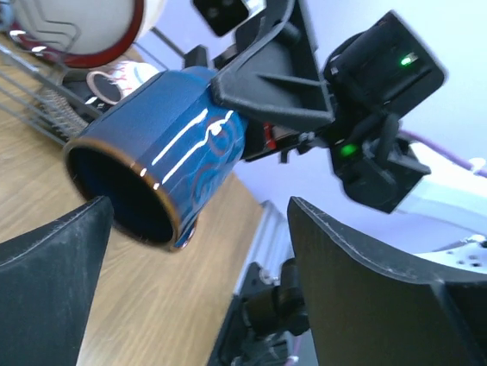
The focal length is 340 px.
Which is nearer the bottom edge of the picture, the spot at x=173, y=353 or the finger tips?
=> The spot at x=173, y=353.
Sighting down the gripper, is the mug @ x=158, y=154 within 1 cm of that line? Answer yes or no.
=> No.
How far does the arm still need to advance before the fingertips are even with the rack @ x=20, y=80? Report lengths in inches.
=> 11.0
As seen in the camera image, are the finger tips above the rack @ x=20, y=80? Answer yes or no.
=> No.
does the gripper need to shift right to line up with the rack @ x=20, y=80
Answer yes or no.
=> No.
